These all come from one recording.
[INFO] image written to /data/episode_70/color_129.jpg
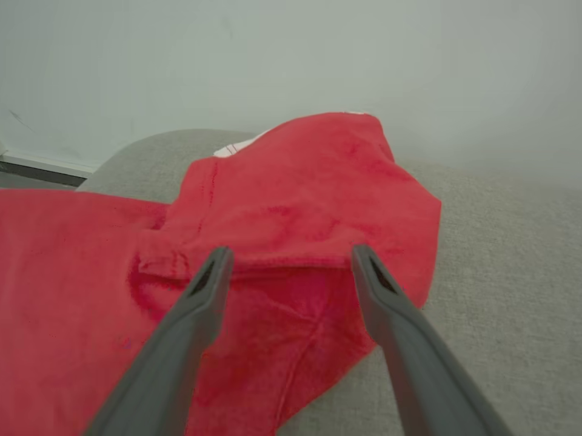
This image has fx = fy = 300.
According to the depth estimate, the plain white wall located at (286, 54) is 38.8 centimetres from the camera.
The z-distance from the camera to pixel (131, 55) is 45.9 centimetres.
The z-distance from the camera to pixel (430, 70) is 35.0 centimetres.
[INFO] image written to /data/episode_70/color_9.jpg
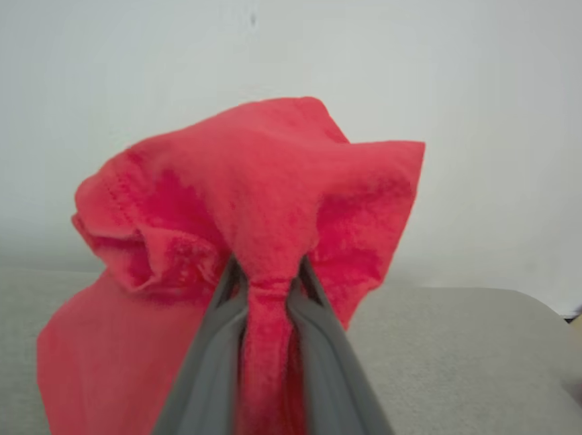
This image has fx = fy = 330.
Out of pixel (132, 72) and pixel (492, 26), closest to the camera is pixel (132, 72).
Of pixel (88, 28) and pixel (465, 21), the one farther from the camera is pixel (465, 21).
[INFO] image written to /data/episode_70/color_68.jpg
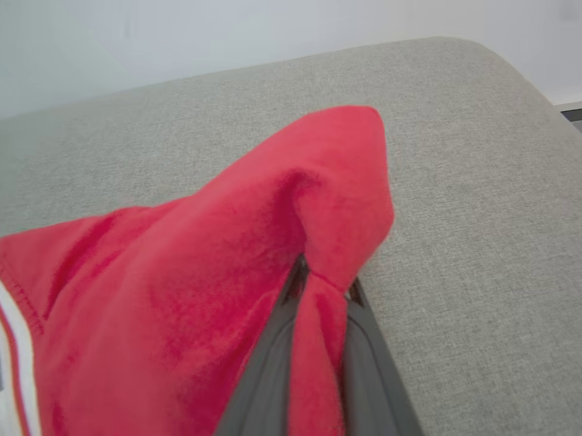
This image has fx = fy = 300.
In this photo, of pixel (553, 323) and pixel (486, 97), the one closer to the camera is pixel (553, 323).
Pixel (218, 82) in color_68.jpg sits 30.8 centimetres from the camera.
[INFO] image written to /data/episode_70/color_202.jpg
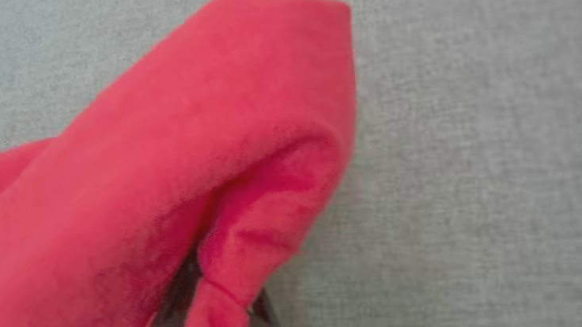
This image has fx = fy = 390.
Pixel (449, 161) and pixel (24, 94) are 18.5 centimetres apart.
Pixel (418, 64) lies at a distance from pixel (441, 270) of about 6.8 centimetres.
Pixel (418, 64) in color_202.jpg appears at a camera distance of 14.0 centimetres.
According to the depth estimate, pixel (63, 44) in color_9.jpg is 31.8 centimetres from the camera.
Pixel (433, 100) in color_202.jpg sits 13.4 centimetres from the camera.
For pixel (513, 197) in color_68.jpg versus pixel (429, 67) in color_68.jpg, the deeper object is pixel (429, 67) in color_68.jpg.
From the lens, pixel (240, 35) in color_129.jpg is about 38.8 centimetres away.
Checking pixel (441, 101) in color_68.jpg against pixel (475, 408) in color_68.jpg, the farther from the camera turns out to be pixel (441, 101) in color_68.jpg.
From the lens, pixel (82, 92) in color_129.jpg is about 55.4 centimetres away.
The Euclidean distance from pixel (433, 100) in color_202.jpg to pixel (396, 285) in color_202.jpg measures 6.0 centimetres.
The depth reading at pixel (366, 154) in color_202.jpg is 12.9 centimetres.
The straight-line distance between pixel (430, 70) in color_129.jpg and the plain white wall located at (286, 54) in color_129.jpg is 18.1 centimetres.
